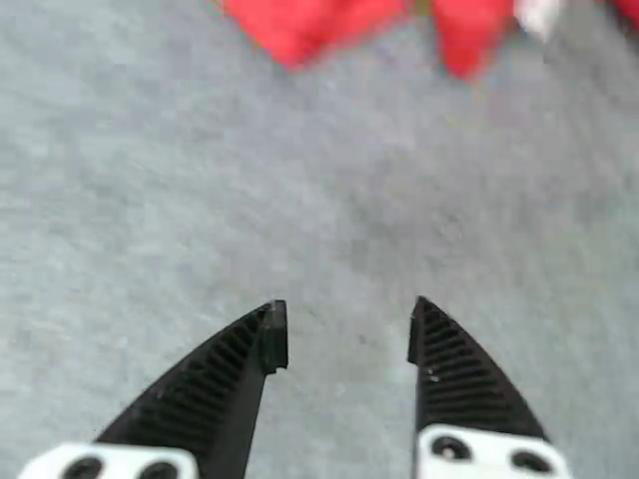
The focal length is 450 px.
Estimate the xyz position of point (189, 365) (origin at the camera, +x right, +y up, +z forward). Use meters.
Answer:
(-0.026, -0.028, 0.099)

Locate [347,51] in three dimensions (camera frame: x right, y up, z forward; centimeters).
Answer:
(1.2, 5.6, 13.8)

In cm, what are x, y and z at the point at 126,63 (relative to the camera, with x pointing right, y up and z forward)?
(-5.5, 5.2, 13.8)

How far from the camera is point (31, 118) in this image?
0.145 m

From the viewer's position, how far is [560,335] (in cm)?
18.5

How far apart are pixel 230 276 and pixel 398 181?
71 millimetres

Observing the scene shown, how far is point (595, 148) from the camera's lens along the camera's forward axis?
152 millimetres

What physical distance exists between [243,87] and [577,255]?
135 mm

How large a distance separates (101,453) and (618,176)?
0.172 meters

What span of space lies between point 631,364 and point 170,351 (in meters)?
0.194

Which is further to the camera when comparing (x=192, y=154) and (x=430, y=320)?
(x=192, y=154)

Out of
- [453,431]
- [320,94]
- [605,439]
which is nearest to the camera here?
[453,431]

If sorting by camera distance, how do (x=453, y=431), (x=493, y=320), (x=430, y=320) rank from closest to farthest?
(x=453, y=431)
(x=430, y=320)
(x=493, y=320)

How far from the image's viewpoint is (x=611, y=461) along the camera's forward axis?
0.218 meters

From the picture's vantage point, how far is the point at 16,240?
0.538 ft

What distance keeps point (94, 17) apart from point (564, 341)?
0.205 meters

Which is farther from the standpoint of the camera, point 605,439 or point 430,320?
point 605,439

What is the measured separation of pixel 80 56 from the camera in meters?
0.137

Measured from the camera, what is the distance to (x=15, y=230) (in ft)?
0.532

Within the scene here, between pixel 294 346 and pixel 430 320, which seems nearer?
pixel 430 320

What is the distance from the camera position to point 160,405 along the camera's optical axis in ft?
0.288

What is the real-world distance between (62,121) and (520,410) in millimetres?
150

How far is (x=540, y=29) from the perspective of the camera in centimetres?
13.6
